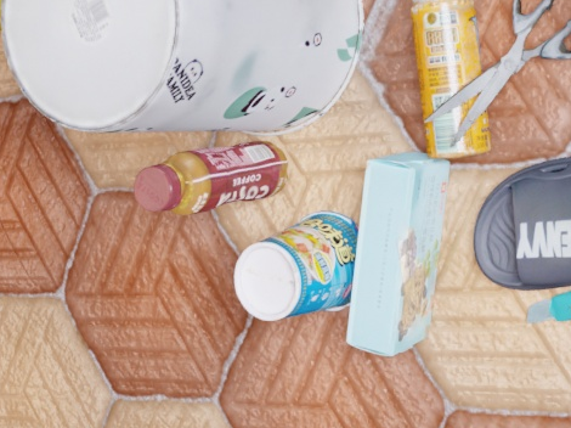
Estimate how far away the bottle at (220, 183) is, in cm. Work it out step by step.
Endpoints: (134, 189), (286, 168)
Physical size ≈ 14.2 cm
Apparent size = √((286 − 134)² + (189 − 168)²) = 153 px
Focal length ≈ 1110 px
Distance = focal length × physical size / apparent size = 1110 × 14.2 / 153 = 103.0 cm
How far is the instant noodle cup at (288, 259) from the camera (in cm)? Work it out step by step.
Endpoints: (234, 266), (354, 266)
Physical size ≈ 11.1 cm
Apparent size = 354 − 234 = 120 px
Distance = focal length × physical size / apparent size = 1110 × 11.1 / 120 = 102.7 cm
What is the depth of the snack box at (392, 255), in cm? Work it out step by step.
Endpoints: (408, 152), (385, 356)
Physical size ≈ 18.5 cm
Apparent size = √((408 − 385)² + (356 − 152)²) = 205 px
Distance = focal length × physical size / apparent size = 1110 × 18.5 / 205 = 100.2 cm
